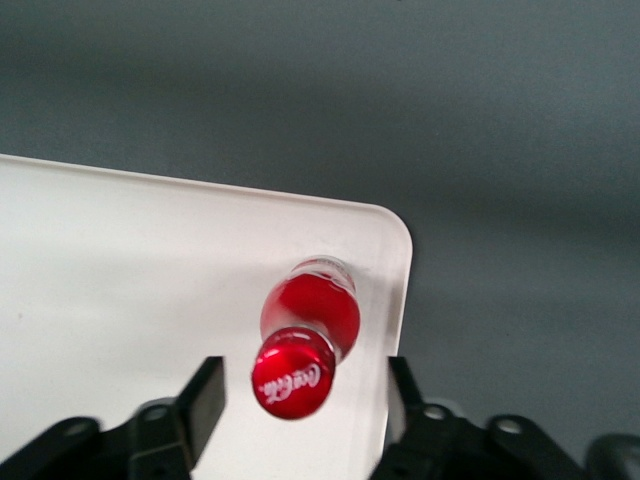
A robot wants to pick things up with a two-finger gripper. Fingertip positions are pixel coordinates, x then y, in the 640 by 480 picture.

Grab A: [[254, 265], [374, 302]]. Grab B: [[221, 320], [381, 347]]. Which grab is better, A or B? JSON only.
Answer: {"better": "B", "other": "slips"}

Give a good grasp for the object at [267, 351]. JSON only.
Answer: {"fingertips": [[237, 336], [359, 365]]}

